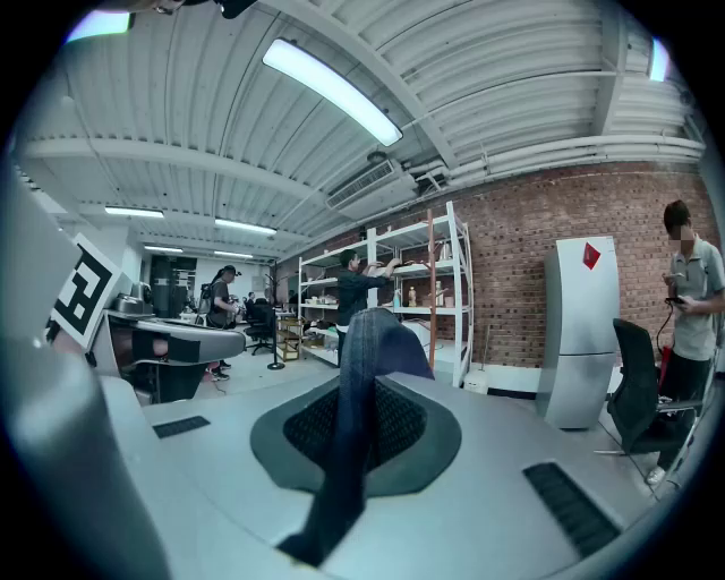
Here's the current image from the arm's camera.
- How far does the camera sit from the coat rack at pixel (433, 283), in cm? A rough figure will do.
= 103
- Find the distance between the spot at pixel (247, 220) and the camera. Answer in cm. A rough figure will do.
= 326
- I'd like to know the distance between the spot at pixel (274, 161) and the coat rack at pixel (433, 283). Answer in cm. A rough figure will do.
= 235
